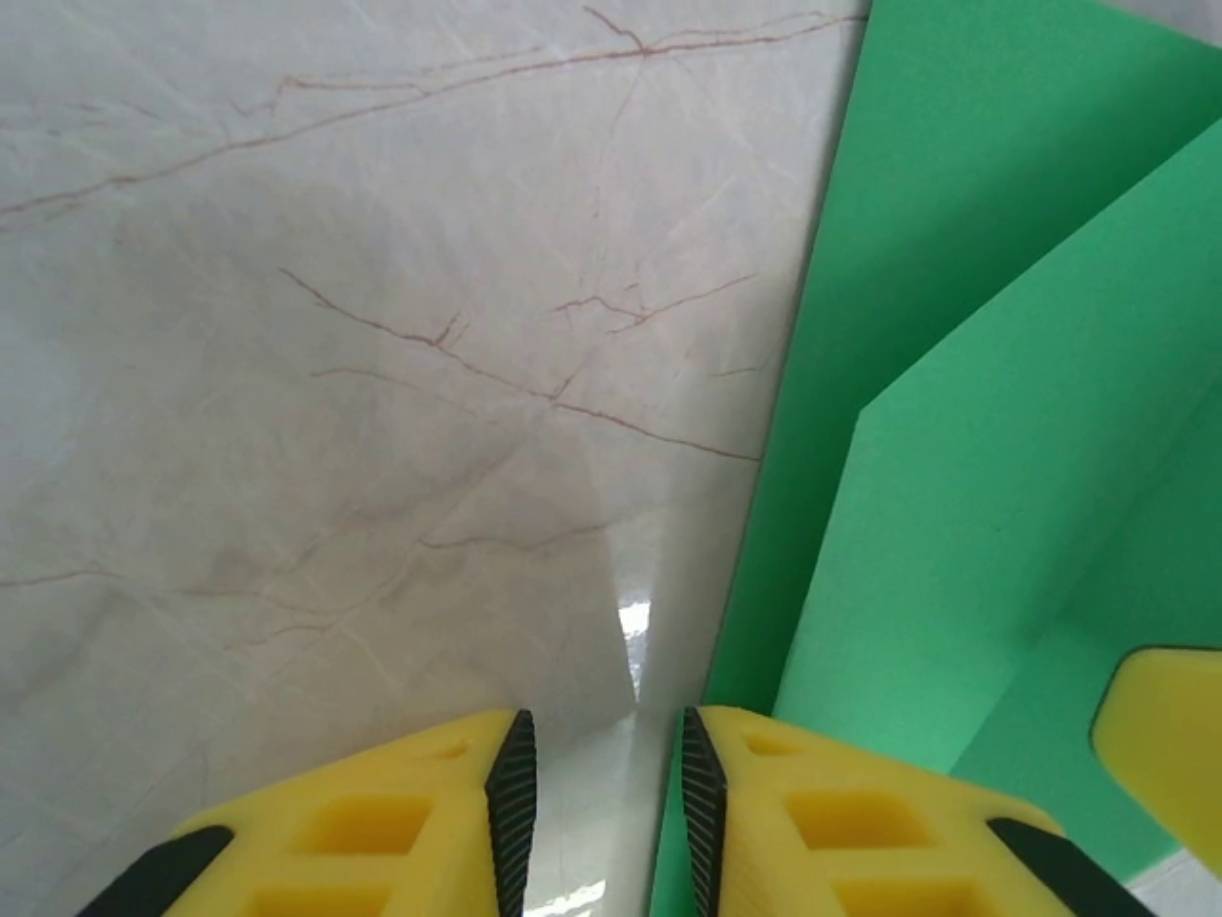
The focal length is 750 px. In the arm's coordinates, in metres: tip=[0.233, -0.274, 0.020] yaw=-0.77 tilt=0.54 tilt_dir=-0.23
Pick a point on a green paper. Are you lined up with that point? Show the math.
Green paper: at (1003, 119)
Spot straight below the gripper: (588, 725)
Offset right in the image ≈ 0.052 m
Offset up in the image ≈ 0.076 m
Image right, in the arm's axes = (cos(yaw), sin(yaw)) = (cos(-0.77), sin(-0.77)) = (0.718, -0.696)
Image up, in the arm's axes = (-sin(yaw), cos(yaw)) = (0.696, 0.718)
Move = offset right × image right + offset up × image up = 0.052 × (0.718, -0.696) + 0.076 × (0.696, 0.718) = (0.090, 0.018) m
New position = tip + move = (0.233, -0.274) + (0.090, 0.018) = (0.323, -0.256) m
Distance to move = √(0.090² + 0.018²) = 0.092 m
Lined up (within 0.02 m)? 0.092 ≥ 0.02, so no
